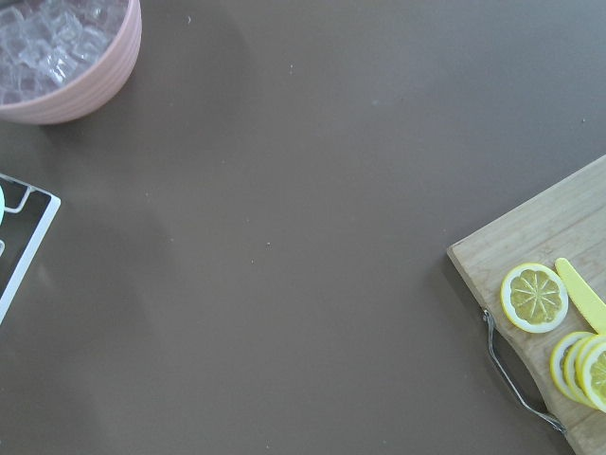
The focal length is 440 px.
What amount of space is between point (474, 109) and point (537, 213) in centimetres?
12.1

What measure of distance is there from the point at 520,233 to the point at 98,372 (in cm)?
39.4

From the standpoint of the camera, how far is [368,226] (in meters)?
0.415

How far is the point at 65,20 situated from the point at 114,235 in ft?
0.661

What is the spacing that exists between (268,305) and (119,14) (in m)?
0.292

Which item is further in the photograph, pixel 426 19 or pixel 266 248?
pixel 426 19

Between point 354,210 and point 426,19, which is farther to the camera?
point 426,19

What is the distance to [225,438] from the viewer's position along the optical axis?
0.373m

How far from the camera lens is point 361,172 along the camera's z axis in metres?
0.427

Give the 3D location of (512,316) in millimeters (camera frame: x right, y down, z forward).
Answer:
(177, 73, 373)

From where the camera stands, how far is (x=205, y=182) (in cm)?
42.6

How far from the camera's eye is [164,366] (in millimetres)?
387

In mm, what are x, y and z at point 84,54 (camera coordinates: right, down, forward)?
(-195, -156, 391)

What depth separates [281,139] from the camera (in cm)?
43.6

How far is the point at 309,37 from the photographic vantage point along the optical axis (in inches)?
18.15

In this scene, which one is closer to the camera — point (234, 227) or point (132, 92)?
point (234, 227)

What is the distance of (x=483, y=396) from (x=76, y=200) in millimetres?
413

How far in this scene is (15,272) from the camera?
0.403 m

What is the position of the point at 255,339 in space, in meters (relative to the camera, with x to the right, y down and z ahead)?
(-0.043, 0.097, 0.392)

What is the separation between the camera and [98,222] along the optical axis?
1.370 feet

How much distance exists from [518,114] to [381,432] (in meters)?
0.331
